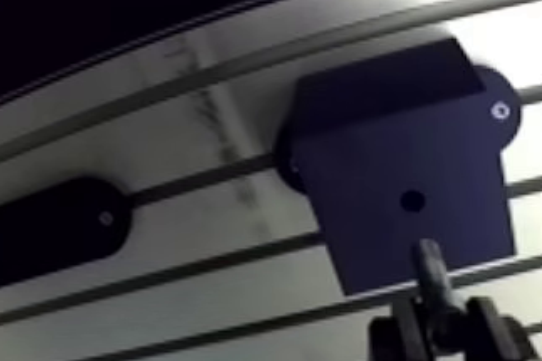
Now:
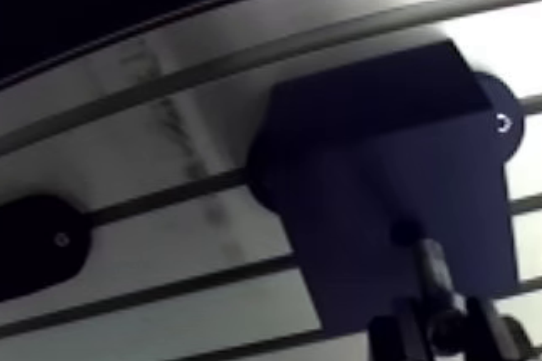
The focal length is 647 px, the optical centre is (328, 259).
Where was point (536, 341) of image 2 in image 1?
[540, 317]
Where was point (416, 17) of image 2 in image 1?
[424, 18]
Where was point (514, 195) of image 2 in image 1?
[510, 179]
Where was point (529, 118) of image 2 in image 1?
[526, 108]
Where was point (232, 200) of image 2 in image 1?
[261, 182]
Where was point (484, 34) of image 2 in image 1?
[485, 32]
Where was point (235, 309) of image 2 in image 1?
[263, 284]
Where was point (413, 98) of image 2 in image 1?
[420, 86]
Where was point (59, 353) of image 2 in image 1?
[98, 327]
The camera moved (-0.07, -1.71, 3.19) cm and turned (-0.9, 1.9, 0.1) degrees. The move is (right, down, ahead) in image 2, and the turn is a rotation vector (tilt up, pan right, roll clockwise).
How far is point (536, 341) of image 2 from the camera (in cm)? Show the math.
In image 1: (540, 317)
Lens distortion: too large to triangulate
Depth by eye ≈ 34.4 cm
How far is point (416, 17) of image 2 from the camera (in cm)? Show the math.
In image 1: (424, 18)
Lens distortion: too large to triangulate
Depth by eye ≈ 24.0 cm
